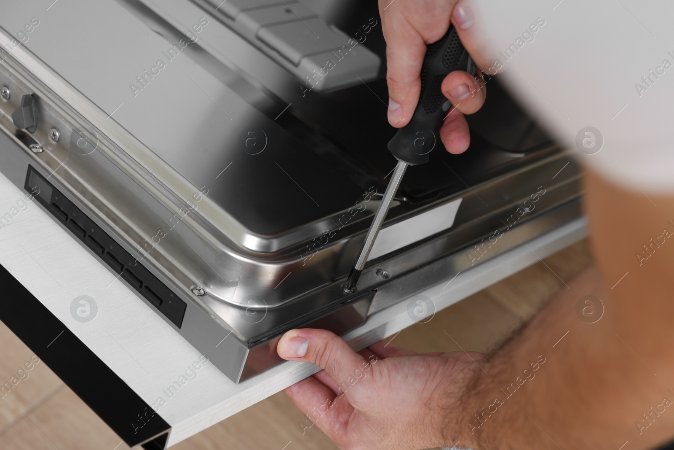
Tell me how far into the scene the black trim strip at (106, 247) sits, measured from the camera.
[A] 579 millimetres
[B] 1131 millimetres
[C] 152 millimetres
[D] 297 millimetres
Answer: [A] 579 millimetres
